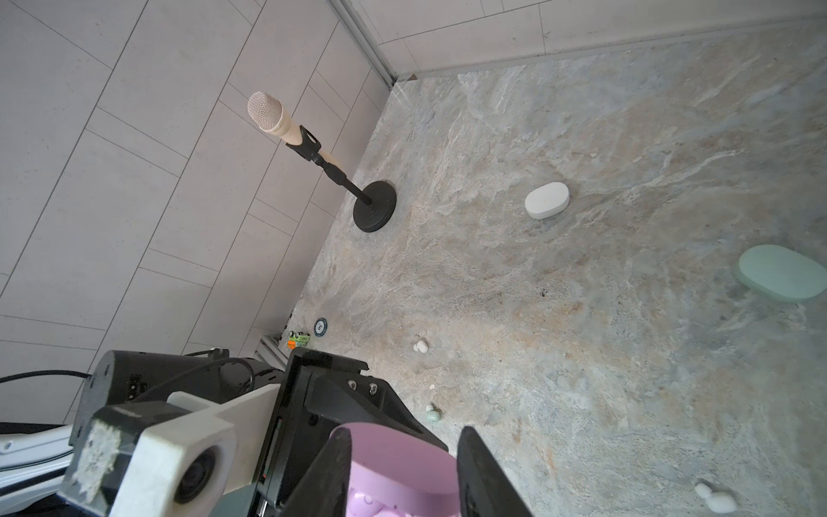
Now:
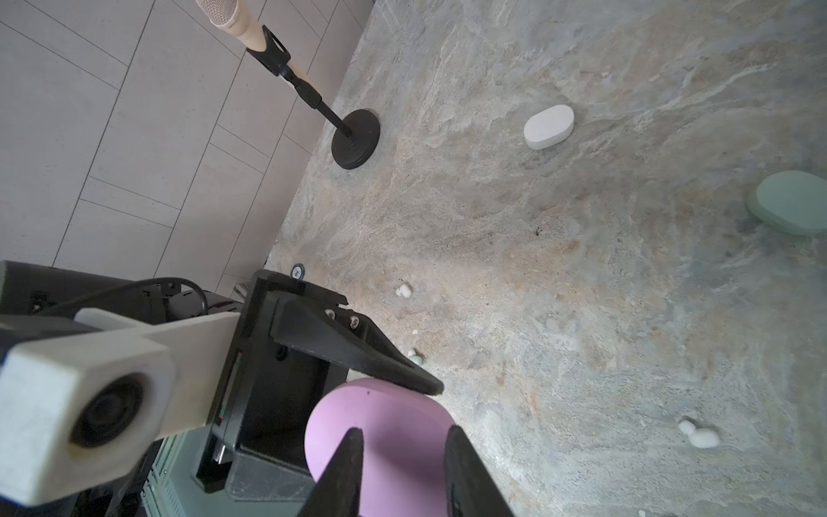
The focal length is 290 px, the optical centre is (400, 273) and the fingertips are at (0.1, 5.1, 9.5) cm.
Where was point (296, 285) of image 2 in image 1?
[325, 359]
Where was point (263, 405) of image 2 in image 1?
[298, 466]
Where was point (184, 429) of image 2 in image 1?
[237, 487]
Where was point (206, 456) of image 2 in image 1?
[251, 510]
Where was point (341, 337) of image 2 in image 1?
[361, 408]
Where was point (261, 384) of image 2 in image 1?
[297, 447]
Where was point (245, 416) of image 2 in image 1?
[284, 475]
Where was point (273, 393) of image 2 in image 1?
[307, 455]
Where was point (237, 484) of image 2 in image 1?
out of view
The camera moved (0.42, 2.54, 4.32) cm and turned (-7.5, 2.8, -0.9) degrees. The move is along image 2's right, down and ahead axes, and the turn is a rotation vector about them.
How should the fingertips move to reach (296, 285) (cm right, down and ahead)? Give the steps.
Same point in image 1: (325, 359)
Lens distortion: small, but non-square pixels can throw off triangulation
Estimated depth ≈ 15.7 cm
Right of the camera = (x - centre x) × depth / focal length = (296 - 400) × 15.7 / 290 = -5.6 cm
Down from the camera = (y - centre y) × depth / focal length = (285 - 273) × 15.7 / 290 = 0.6 cm
From the fingertips = (right, down, depth) - fingertips = (-5.6, 0.6, 15.7) - (0.1, 5.1, 9.5) = (-5.7, -4.5, 6.2) cm
Between the fingers? no
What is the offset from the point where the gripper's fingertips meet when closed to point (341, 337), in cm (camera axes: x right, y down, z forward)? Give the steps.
Same point in image 1: (361, 408)
Lens distortion: small, but non-square pixels can throw off triangulation
Estimated depth ≈ 12.4 cm
Right of the camera ≈ -2.5 cm
Down from the camera ≈ 2.5 cm
From the fingertips = (right, down, depth) - fingertips = (-2.5, 2.5, 12.4) - (0.1, 5.1, 9.5) = (-2.6, -2.6, 2.9) cm
Between the fingers? no
